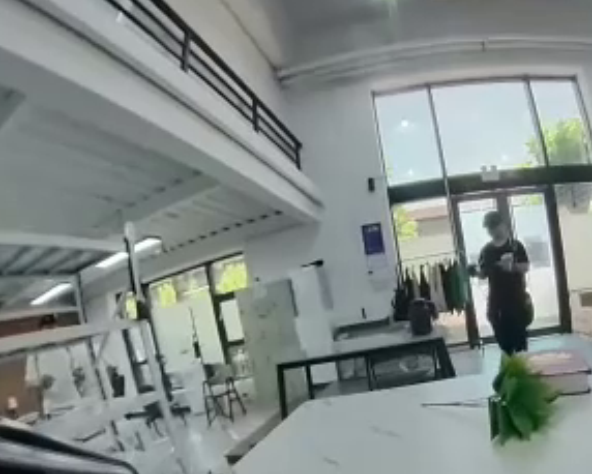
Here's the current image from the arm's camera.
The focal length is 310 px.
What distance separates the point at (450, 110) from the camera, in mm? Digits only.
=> 5079
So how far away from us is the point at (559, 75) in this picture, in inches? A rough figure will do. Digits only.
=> 173
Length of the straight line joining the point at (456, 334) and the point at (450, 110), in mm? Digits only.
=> 3852
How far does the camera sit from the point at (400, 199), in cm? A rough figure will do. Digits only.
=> 505
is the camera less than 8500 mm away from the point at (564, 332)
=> yes
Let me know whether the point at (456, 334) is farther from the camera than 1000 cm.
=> no
